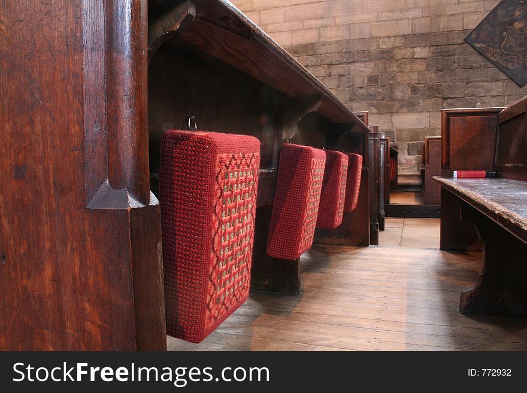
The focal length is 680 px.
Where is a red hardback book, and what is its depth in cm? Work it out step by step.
Location: (470, 174)
Edge pixels: (454, 174), (486, 174)
Size in pixels = 486 - 454 = 32 px
True size: about 19.2 cm
Distance from the camera = focal length * true size / size in pixels = 680 * 19.2 / 32 = 408.0 cm
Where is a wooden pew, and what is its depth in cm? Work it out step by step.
Location: (468, 157)
Edge pixels: (454, 249), (472, 107)
Size in pixels = sqrt((472 - 454)^2 + (249 - 107)^2) = 143 px
True size: about 90.1 cm
Distance from the camera = focal length * true size / size in pixels = 680 * 90.1 / 143 = 428.4 cm
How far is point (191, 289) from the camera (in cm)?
223.6
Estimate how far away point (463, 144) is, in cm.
431.8
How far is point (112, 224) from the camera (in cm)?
207.1
